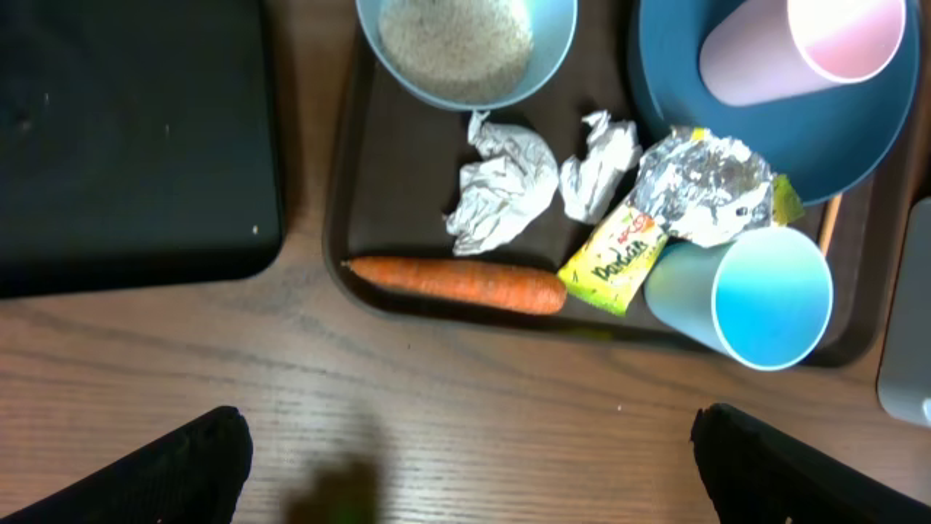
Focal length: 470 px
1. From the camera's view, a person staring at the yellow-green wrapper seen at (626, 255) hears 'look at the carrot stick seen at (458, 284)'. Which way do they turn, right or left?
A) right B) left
B
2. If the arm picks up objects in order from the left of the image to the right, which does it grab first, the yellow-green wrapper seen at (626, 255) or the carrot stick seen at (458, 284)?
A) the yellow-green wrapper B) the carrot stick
B
